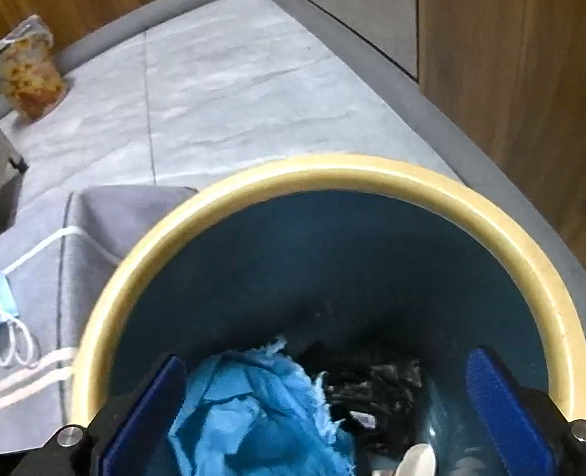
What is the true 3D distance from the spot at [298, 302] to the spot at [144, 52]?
43.8 inches
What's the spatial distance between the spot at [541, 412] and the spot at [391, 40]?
22.2 inches
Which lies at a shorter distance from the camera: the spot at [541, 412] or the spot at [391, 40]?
the spot at [541, 412]
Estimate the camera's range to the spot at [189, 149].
27.6 inches
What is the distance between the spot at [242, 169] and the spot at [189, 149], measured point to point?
5.5 inches
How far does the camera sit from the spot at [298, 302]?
12.0 inches
